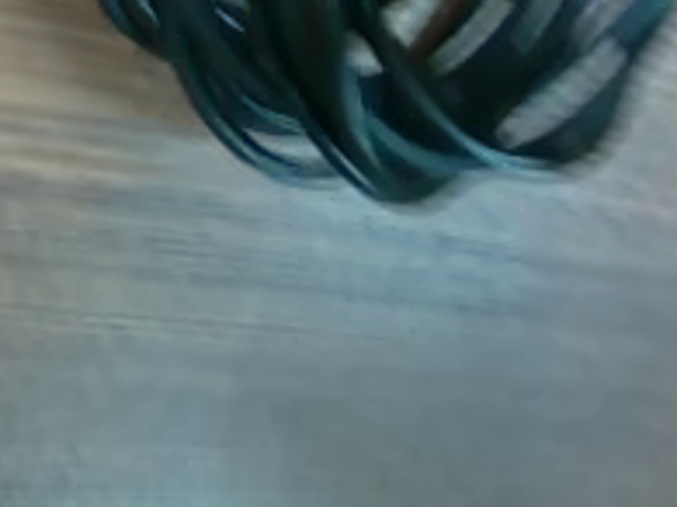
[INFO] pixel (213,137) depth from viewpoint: 179 millimeters.
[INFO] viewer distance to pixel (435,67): 180 millimeters.
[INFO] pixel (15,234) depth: 165 millimeters.
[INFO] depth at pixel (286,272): 196 millimeters.
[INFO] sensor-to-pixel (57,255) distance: 170 millimeters.
